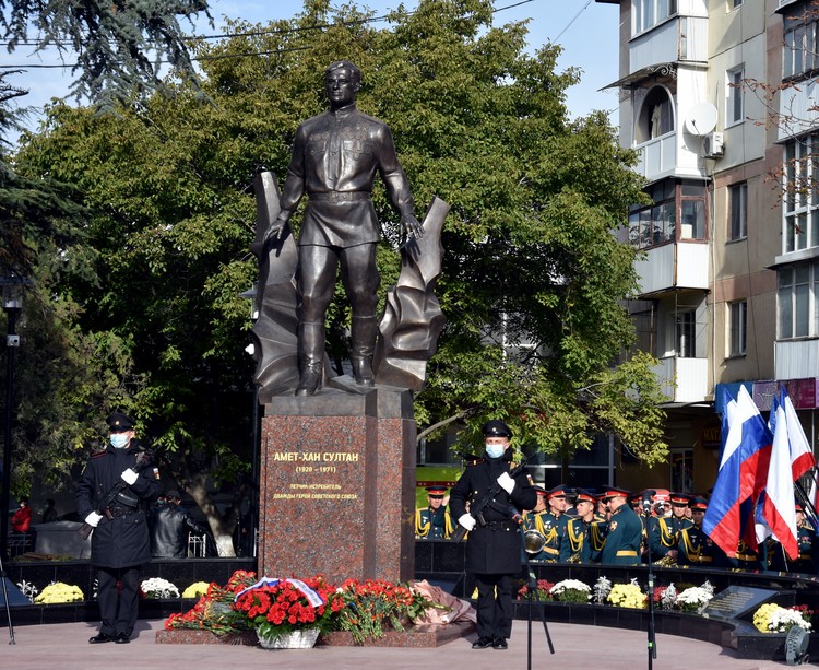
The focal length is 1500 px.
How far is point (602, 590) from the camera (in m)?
15.680
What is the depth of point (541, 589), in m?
15.969
